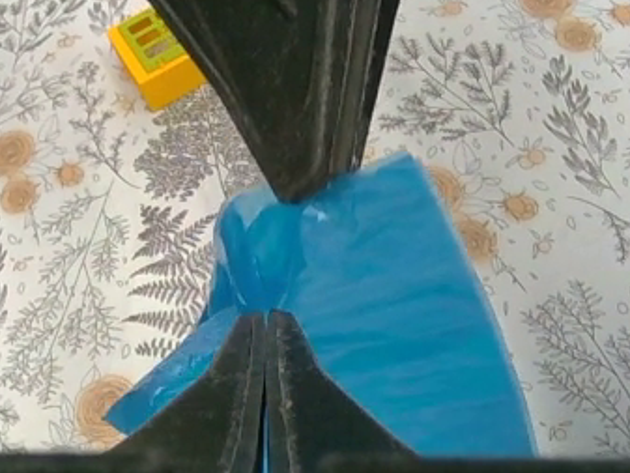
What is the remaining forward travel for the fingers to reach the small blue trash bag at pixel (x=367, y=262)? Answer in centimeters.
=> About 1.3 cm
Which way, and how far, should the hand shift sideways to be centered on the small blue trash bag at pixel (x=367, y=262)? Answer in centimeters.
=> Right 2.1 cm
